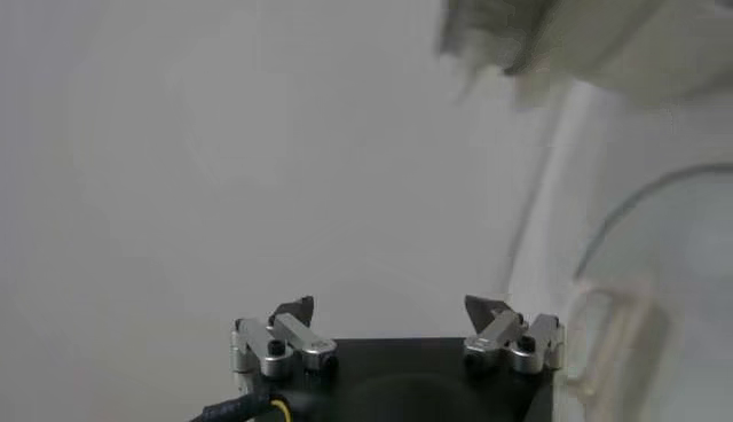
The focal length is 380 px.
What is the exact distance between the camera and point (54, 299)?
802 mm

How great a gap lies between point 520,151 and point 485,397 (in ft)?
1.975

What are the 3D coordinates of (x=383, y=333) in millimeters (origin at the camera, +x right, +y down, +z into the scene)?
(32, 224, 732)

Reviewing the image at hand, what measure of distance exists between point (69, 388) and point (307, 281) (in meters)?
0.599

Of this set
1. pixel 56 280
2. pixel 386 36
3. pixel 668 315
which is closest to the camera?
pixel 668 315

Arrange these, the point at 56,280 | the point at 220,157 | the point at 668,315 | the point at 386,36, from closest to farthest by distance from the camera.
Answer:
the point at 668,315 < the point at 386,36 < the point at 220,157 < the point at 56,280

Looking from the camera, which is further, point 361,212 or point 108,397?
point 108,397

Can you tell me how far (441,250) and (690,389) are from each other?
45.8 centimetres

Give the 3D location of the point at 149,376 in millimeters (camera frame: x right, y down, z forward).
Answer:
(-466, 341, 803)

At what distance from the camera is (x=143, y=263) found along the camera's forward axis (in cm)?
77.4

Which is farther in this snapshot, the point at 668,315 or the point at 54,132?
the point at 54,132

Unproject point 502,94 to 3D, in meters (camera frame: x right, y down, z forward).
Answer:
(0.237, -0.214, 0.659)

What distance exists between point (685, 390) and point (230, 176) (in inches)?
27.89

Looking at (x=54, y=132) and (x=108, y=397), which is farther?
(x=108, y=397)

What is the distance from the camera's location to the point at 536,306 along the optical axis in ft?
1.702

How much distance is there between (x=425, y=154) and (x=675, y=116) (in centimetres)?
39.3

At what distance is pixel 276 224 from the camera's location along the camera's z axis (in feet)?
2.414

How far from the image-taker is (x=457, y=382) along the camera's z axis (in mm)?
146

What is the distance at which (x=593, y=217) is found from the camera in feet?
1.399

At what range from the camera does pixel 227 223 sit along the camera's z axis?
74.7 cm

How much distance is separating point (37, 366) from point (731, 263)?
1163mm

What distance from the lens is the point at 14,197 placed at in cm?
77.8

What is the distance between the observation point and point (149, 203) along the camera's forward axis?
75.7 centimetres
